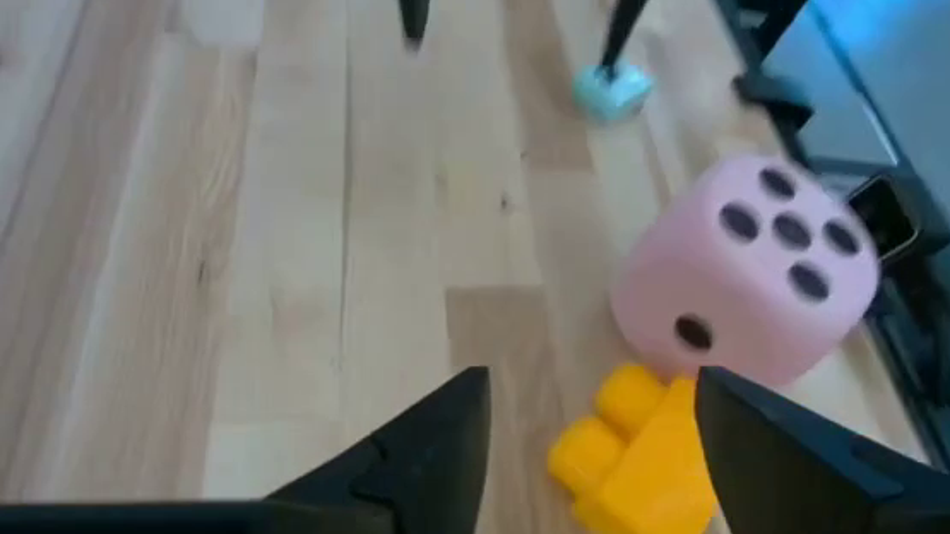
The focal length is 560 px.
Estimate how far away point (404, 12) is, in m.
0.22
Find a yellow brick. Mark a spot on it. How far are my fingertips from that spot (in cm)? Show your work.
Where the fingertips would meet: at (602, 393), depth ≈ 11.0 cm
Yellow brick: at (637, 474), depth ≈ 19.7 cm
Ahead = object depth − fingertip depth = 19.7 − 11.0 = 8.7 cm
Right of the fingertips ≈ 2.1 cm
Down from the fingertips ≈ 4.5 cm
Straight-line distance = √(ahead² + right² + down²) = √(8.7² + 2.1² + 4.5²) = 10.0 cm
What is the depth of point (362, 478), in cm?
6.3
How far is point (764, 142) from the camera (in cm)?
36.7
